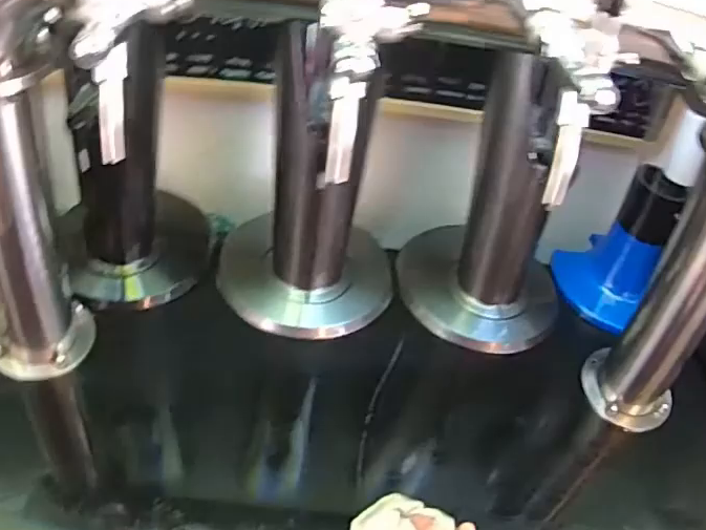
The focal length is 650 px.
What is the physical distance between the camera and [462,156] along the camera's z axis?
108.8 cm

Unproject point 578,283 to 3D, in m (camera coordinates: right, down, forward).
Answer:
(0.369, 0.032, 1.008)

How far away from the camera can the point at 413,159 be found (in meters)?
1.08

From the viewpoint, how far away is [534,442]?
1211 millimetres

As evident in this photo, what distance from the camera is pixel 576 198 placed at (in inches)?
44.00

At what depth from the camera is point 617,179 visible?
3.450 ft

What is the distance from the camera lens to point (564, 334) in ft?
4.52

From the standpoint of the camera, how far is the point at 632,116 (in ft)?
3.24

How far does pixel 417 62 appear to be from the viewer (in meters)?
0.91

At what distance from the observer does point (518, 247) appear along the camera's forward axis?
33.18 inches
